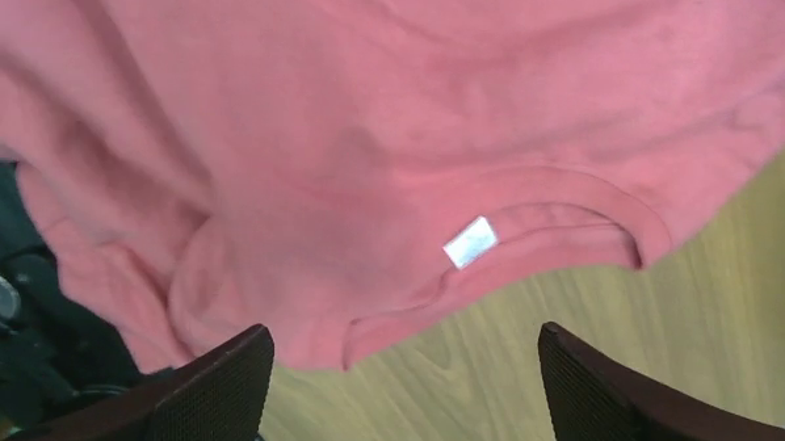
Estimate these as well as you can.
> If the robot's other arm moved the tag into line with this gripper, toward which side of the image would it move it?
Left
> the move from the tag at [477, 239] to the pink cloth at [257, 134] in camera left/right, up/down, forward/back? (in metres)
Left 0.105m, up 0.046m, back 0.043m
